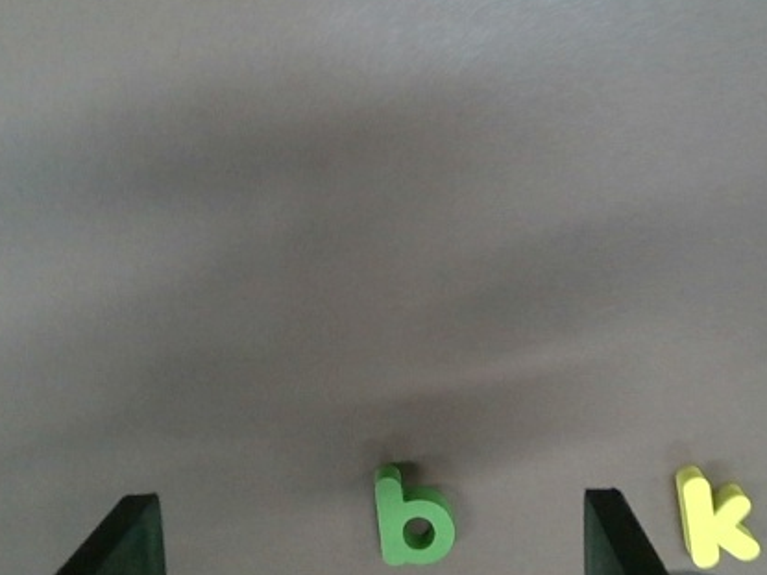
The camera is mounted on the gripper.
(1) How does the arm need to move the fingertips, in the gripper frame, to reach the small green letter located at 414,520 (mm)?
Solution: Right by 9 millimeters, down by 41 millimeters and forward by 68 millimeters
